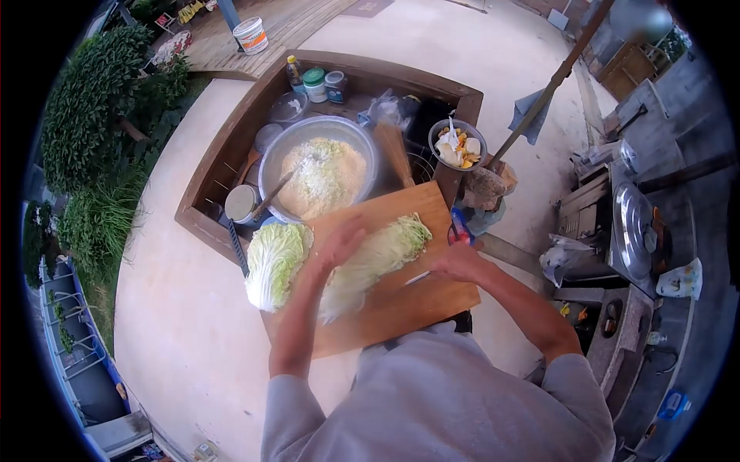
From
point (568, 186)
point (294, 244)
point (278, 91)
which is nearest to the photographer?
point (294, 244)

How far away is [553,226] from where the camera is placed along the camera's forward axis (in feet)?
5.54

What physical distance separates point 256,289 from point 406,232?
42.0 cm

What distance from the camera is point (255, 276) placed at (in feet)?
1.78

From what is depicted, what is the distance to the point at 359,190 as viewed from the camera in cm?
76.9

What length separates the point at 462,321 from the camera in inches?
24.99

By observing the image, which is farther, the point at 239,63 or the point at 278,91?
the point at 239,63

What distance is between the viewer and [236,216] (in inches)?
25.61

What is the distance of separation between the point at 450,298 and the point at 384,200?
0.32 m

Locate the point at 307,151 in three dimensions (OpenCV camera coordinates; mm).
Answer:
(-293, -287, 802)

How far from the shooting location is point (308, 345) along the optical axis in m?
0.39

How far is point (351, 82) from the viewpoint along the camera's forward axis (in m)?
1.00

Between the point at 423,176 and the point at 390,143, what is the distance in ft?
0.59

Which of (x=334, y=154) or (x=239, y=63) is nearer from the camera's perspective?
(x=334, y=154)

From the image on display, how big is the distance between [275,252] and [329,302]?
0.622ft

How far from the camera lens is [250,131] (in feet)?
2.76

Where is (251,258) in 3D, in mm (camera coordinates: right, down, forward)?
(-371, 78, 570)

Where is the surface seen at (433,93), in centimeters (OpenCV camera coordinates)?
(19.1, -55.9, 84.9)

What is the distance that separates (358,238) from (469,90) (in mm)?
751

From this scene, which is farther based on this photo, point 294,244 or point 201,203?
point 201,203

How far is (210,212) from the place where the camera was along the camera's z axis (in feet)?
2.57

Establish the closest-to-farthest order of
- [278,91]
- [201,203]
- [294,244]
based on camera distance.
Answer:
1. [294,244]
2. [201,203]
3. [278,91]

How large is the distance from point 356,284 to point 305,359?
0.783 ft
